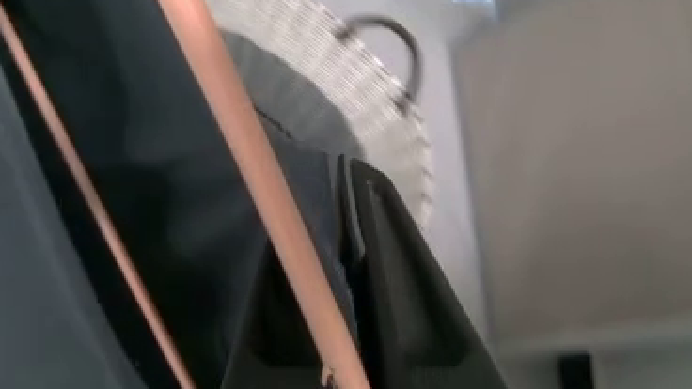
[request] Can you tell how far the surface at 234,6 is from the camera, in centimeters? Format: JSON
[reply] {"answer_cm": 93.3}
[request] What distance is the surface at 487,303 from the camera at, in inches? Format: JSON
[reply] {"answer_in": 57.9}
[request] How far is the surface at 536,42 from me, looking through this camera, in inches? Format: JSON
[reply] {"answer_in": 58.9}
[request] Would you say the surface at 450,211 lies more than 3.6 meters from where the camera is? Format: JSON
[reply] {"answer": false}
